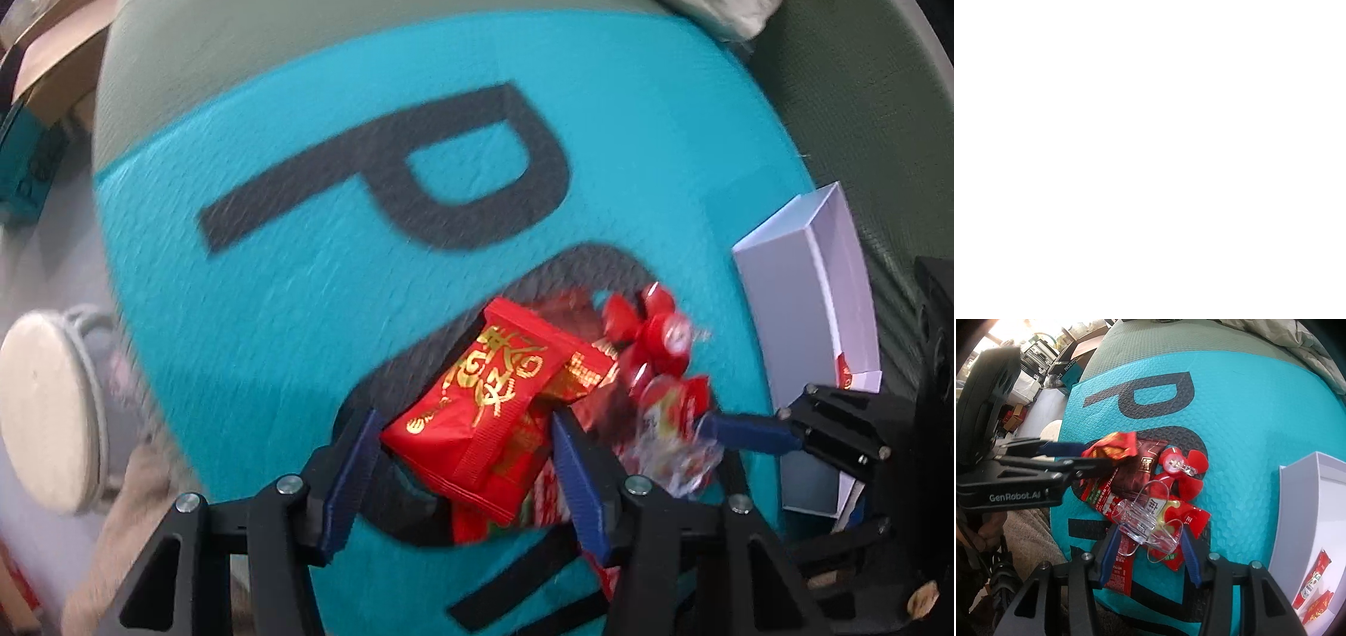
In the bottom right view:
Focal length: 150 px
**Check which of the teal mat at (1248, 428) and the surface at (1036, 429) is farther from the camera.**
the surface at (1036, 429)

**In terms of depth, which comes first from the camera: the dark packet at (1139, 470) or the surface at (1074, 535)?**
the dark packet at (1139, 470)

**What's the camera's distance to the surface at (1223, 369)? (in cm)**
12.5 cm

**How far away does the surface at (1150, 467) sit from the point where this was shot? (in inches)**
4.7 in

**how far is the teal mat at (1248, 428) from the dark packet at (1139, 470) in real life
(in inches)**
4.3 in

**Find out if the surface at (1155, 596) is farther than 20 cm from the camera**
no

